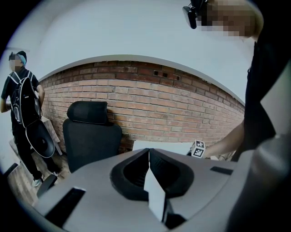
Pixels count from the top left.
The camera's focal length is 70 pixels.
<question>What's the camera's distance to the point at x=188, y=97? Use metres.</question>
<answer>about 0.565 metres</answer>
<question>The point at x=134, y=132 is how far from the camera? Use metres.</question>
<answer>about 0.639 metres</answer>
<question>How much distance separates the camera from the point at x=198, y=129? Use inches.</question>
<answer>about 26.1 inches</answer>
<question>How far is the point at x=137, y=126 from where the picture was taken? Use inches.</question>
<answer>about 24.5 inches</answer>
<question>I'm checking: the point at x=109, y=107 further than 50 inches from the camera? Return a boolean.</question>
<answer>false</answer>
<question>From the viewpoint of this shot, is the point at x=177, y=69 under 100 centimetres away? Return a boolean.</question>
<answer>true</answer>
